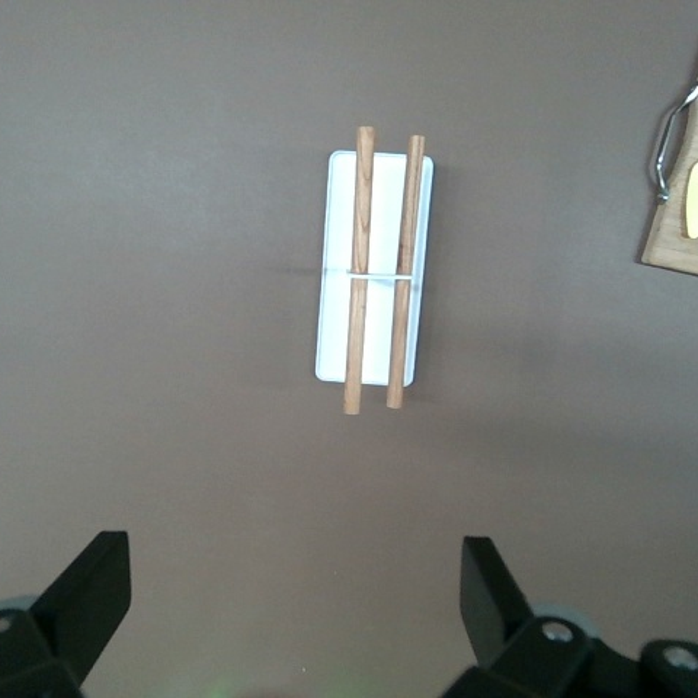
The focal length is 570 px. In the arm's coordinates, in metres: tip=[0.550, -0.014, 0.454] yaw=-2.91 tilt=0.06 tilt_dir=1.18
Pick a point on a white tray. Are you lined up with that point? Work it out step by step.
White tray: pixel (387, 166)
Spot straight below the gripper: (337, 356)
Error right in the image ≈ 0.051 m
Error up in the image ≈ 0.185 m
Image right, in the arm's axes = (cos(yaw), sin(yaw)) = (cos(-2.91), sin(-2.91)) = (-0.973, -0.230)
Image up, in the arm's axes = (-sin(yaw), cos(yaw)) = (0.230, -0.973)
Move = error right × image right + error up × image up = 0.051 × (-0.973, -0.230) + 0.185 × (0.230, -0.973) = (-0.007, -0.192) m
Target = tip + move = (0.550, -0.014) + (-0.007, -0.192) = (0.543, -0.206) m
Distance to move = √((-0.007)² + (-0.192)²) = 0.192 m
Lined up (within 0.02 m)? 0.192 ≥ 0.02, so no
